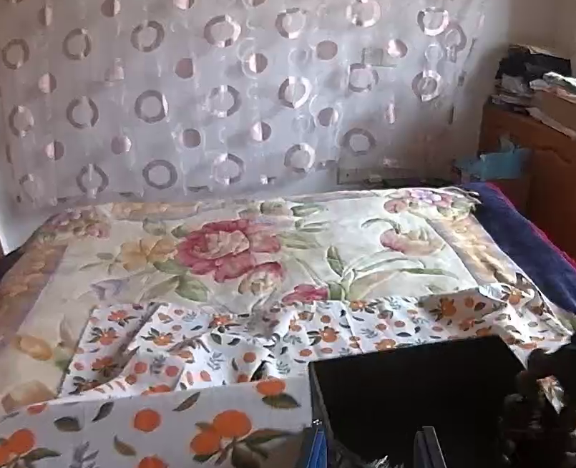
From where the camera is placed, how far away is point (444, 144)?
209.7cm

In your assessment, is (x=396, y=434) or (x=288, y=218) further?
(x=288, y=218)

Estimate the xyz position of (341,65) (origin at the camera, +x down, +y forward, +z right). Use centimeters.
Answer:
(-77.9, 190.7, 21.1)

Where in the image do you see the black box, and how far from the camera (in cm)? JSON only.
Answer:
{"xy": [415, 388], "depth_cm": 25.1}

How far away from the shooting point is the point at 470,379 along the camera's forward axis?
253mm

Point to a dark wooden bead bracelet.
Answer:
[535,432]

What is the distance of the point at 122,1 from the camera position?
5.359ft

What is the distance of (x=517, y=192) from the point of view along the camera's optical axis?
174.6cm

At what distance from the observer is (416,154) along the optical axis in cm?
209.6

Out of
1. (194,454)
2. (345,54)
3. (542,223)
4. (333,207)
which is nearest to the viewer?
(194,454)

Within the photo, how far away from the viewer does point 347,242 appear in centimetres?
108.5

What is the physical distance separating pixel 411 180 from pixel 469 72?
0.637 metres

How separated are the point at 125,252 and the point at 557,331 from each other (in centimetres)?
101.1

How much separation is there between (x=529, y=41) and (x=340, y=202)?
5.064 ft

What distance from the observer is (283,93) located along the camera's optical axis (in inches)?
76.20

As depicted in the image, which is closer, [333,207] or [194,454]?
[194,454]

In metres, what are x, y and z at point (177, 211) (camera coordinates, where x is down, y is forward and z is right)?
(-0.077, 1.313, -0.335)

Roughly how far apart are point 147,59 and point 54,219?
0.880 m

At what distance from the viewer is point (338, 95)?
196.8 cm
